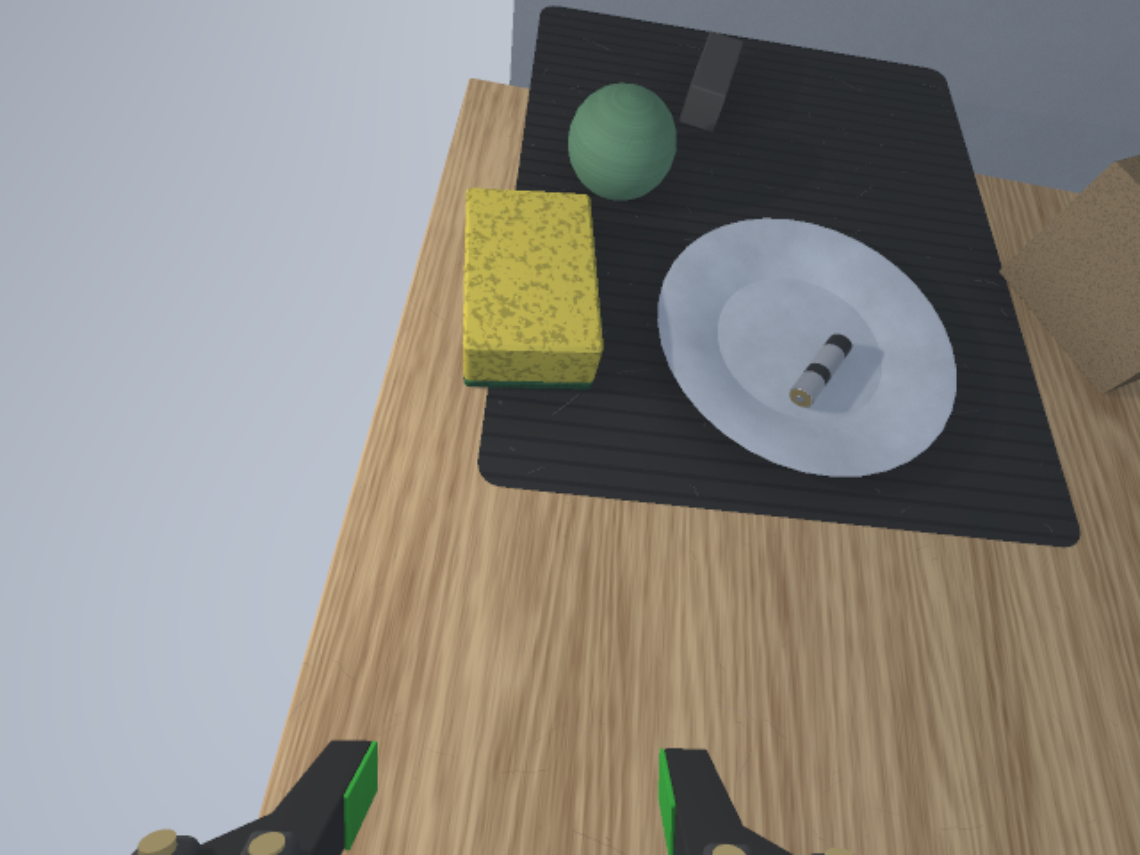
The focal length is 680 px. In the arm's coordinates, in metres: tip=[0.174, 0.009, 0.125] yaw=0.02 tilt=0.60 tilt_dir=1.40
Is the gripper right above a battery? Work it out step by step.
Battery: pixel (820, 371)
Spot straight below the gripper: (492, 772)
Error right in the picture: about 0.166 m
Error up in the picture: about 0.203 m
Picture right, in the arm's axes = (cos(yaw), sin(yaw)) = (cos(0.02), sin(0.02)) = (1.000, 0.020)
Picture up, in the arm's axes = (-sin(yaw), cos(yaw)) = (-0.020, 1.000)
Move = error right * picture right + error up * picture up = 0.166 * (1.000, 0.020) + 0.203 * (-0.020, 1.000) = (0.162, 0.206) m
Goal = tip + move = (0.174, 0.009) + (0.162, 0.206) = (0.336, 0.215) m
Length of the move = sqrt(0.162^2 + 0.206^2) = 0.262 m
Lined up (within 0.02 m)? 0.262 >= 0.02, so no
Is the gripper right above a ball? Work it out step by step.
Ball: pixel (622, 141)
Spot straight below the gripper: (492, 772)
Error right in the picture: about 0.048 m
Error up in the picture: about 0.322 m
Picture right, in the arm's axes = (cos(yaw), sin(yaw)) = (cos(0.02), sin(0.02)) = (1.000, 0.020)
Picture up, in the arm's axes = (-sin(yaw), cos(yaw)) = (-0.020, 1.000)
Move = error right * picture right + error up * picture up = 0.048 * (1.000, 0.020) + 0.322 * (-0.020, 1.000) = (0.042, 0.323) m
Goal = tip + move = (0.174, 0.009) + (0.042, 0.323) = (0.216, 0.332) m
Length of the move = sqrt(0.042^2 + 0.323^2) = 0.326 m
Lined up (within 0.02 m)? 0.326 >= 0.02, so no
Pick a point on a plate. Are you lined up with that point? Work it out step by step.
Plate: pixel (777, 323)
Spot straight below the gripper: (492, 772)
Error right in the picture: about 0.152 m
Error up in the picture: about 0.244 m
Picture right, in the arm's axes = (cos(yaw), sin(yaw)) = (cos(0.02), sin(0.02)) = (1.000, 0.020)
Picture up, in the arm's axes = (-sin(yaw), cos(yaw)) = (-0.020, 1.000)
Move = error right * picture right + error up * picture up = 0.152 * (1.000, 0.020) + 0.244 * (-0.020, 1.000) = (0.147, 0.247) m
Goal = tip + move = (0.174, 0.009) + (0.147, 0.247) = (0.321, 0.256) m
Length of the move = sqrt(0.147^2 + 0.247^2) = 0.287 m
Lined up (within 0.02 m)? 0.287 >= 0.02, so no
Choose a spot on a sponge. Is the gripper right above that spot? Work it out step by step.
Sponge: pixel (529, 291)
Spot straight below the gripper: (492, 772)
Error right in the picture: about 0.001 m
Error up in the picture: about 0.222 m
Picture right, in the arm's axes = (cos(yaw), sin(yaw)) = (cos(0.02), sin(0.02)) = (1.000, 0.020)
Picture up, in the arm's axes = (-sin(yaw), cos(yaw)) = (-0.020, 1.000)
Move = error right * picture right + error up * picture up = 0.001 * (1.000, 0.020) + 0.222 * (-0.020, 1.000) = (-0.003, 0.222) m
Goal = tip + move = (0.174, 0.009) + (-0.003, 0.222) = (0.171, 0.231) m
Length of the move = sqrt((-0.003)^2 + 0.222^2) = 0.222 m
Lined up (within 0.02 m)? 0.222 >= 0.02, so no
